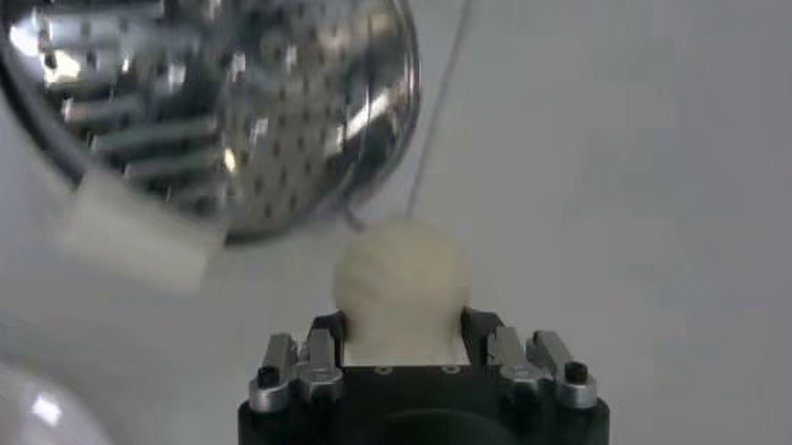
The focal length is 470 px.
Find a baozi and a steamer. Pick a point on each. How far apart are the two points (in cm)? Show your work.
Baozi: at (403, 286), depth ≈ 22.3 cm
Steamer: at (199, 82), depth ≈ 35.9 cm
Gap in the image plane ≈ 20.4 cm
Depth gap = 35.9 − 22.3 = 13.6 cm
Distance = √(gap in the image plane² + depth gap²) = √(20.4² + 13.6²) = 24.5 cm
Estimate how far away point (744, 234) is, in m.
0.358
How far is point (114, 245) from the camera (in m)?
0.266
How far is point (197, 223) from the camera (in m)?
0.297
